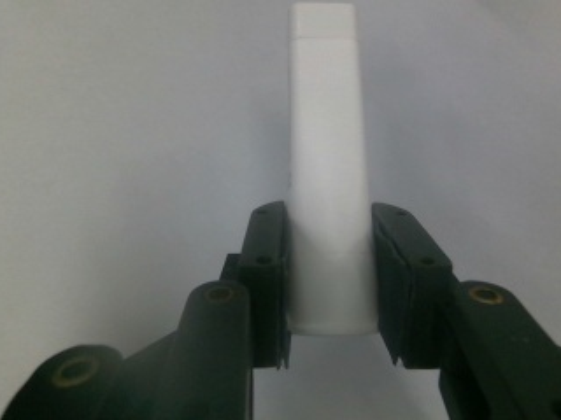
> How far apart are the spot at pixel (x=333, y=112) and the white bar @ (x=325, y=165) in real space, point to point in centimeters? Digits only.
1.3
> The spot at pixel (x=333, y=112) and the spot at pixel (x=2, y=301): which of them is farther from the lens?
spot at pixel (x=2, y=301)
> Give the depth of the white bar @ (x=325, y=165) relative to the camera. Give it in centimeters. Digits only.
8.3
> Range to the spot at pixel (x=556, y=44) in centimeters? Digits only.
15.6
